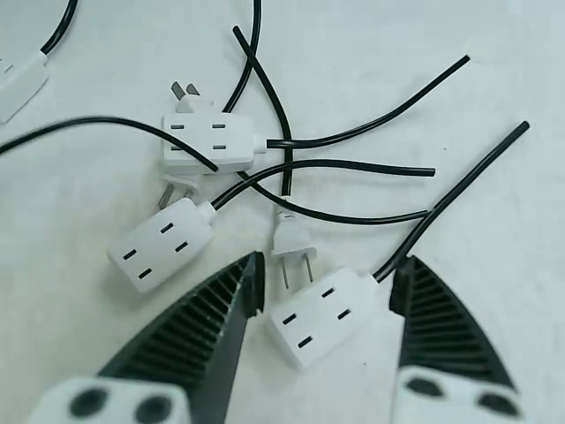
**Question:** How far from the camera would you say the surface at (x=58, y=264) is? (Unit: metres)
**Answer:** 0.225 metres

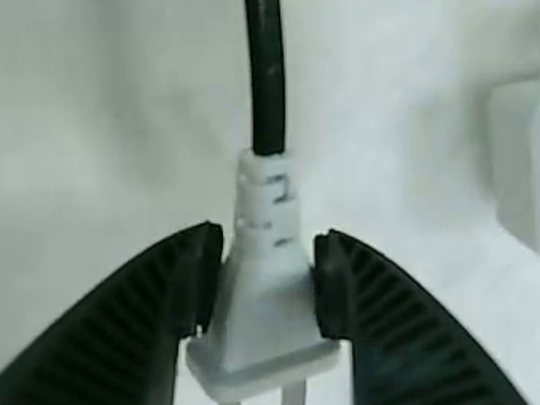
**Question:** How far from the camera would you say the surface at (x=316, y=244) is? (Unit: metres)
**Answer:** 0.132 metres

